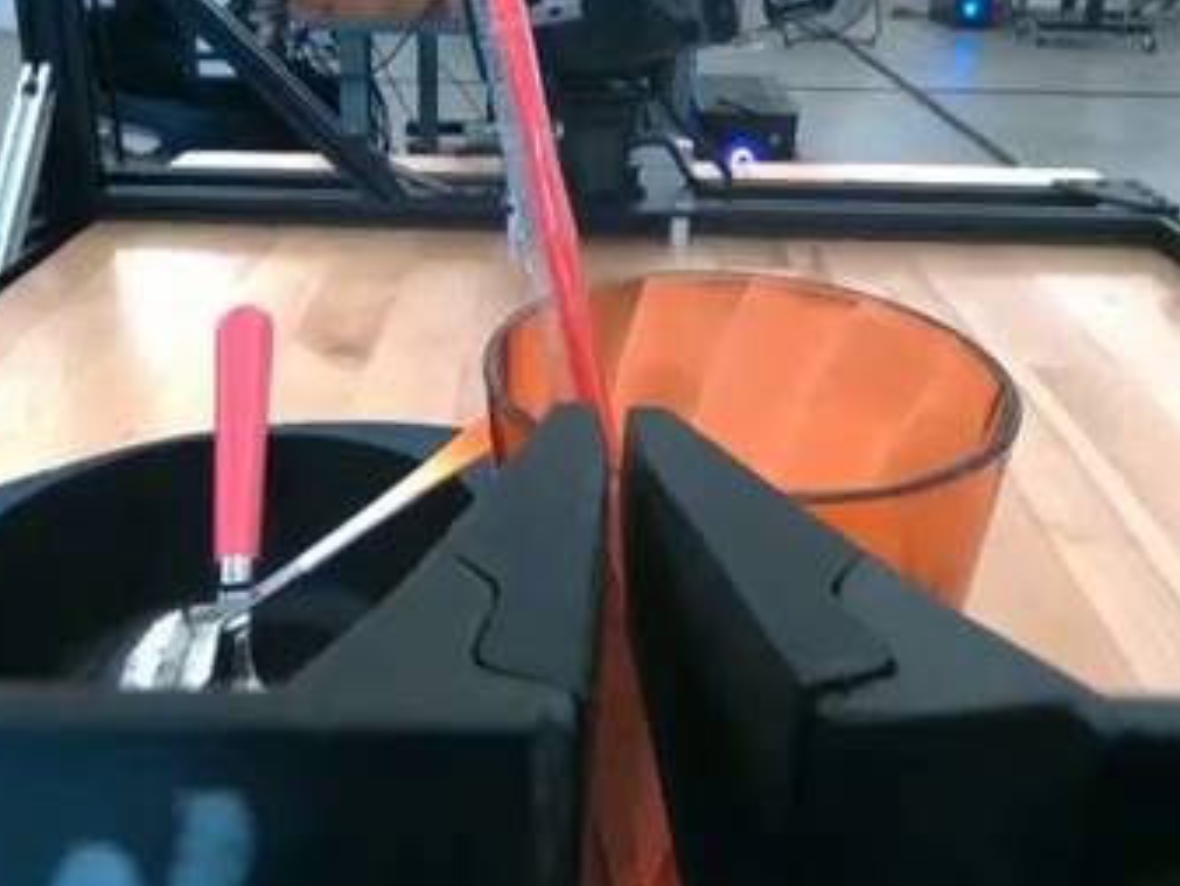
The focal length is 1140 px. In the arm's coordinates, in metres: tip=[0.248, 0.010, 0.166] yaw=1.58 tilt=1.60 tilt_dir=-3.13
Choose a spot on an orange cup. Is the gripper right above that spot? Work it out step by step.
Orange cup: at (845, 393)
Where the gripper would land: below the picture
Error right in the picture ≈ 0.058 m
Error up in the picture ≈ 0.109 m
Picture right, in the arm's axes = (cos(yaw), sin(yaw)) = (cos(1.58), sin(1.58)) = (-0.009, 1.000)
Picture up, in the arm's axes = (-sin(yaw), cos(yaw)) = (-1.000, -0.009)
Move = error right × picture right + error up × picture up = 0.058 × (-0.009, 1.000) + 0.109 × (-1.000, -0.009) = (-0.110, 0.057) m
Target = tip + move = (0.248, 0.010) + (-0.110, 0.057) = (0.138, 0.067) m
Length of the move = √((-0.110)² + 0.057²) = 0.124 m
Lined up (within 0.02 m)? 0.124 ≥ 0.02, so no
